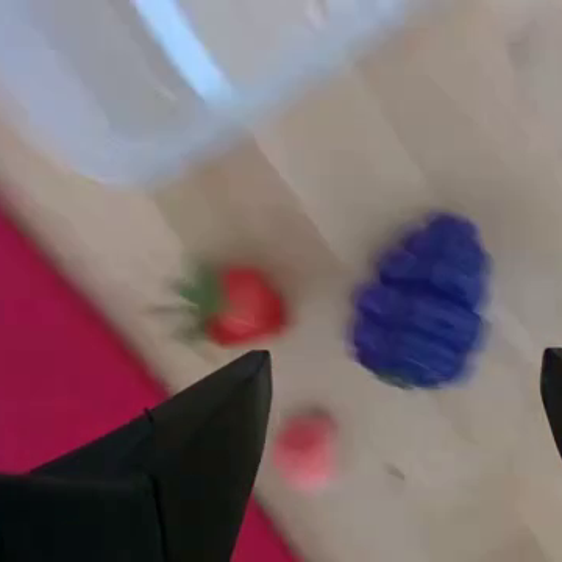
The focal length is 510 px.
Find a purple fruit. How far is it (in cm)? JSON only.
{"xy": [420, 302], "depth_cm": 16.7}
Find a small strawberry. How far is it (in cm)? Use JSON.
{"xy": [238, 305], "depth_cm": 19.6}
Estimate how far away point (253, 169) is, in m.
0.19
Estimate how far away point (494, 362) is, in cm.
22.2
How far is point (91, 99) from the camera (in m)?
0.18
